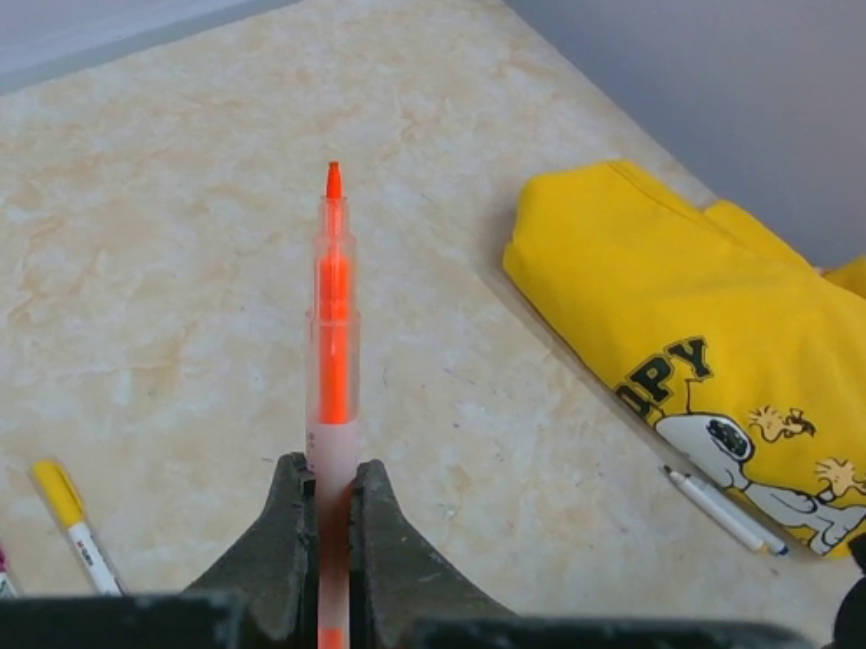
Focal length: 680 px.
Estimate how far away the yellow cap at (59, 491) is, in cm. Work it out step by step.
Actual size ≈ 4.0 cm
Endpoints: (42, 461), (76, 522)
Apparent size = sqrt((76 - 42)^2 + (522 - 461)^2) = 70 px
Depth = focal length * actual size / apparent size = 680 * 4.0 / 70 = 38.9 cm
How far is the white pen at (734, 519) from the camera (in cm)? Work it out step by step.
Actual size ≈ 9.7 cm
Endpoints: (666, 466), (777, 554)
Apparent size = sqrt((777 - 666)^2 + (554 - 466)^2) = 142 px
Depth = focal length * actual size / apparent size = 680 * 9.7 / 142 = 46.5 cm
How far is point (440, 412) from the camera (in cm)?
46.8
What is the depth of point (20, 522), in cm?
37.1
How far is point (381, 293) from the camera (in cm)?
50.0
